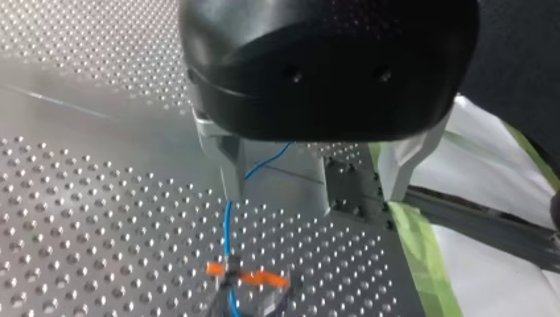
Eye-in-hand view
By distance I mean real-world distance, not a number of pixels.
how far the spot at pixel column 201, row 168 from the spot at pixel column 333, row 219
Answer in a sentence.
Answer:
I get 15.8 cm.
camera to the green tape at column 412, row 251 distance pls
Answer in a sentence.
Answer:
It's roughly 46.5 cm from the lens.
depth from camera for the spot at pixel column 271, row 246
Tell me briefly.
Answer:
Roughly 39.4 cm from the viewpoint.
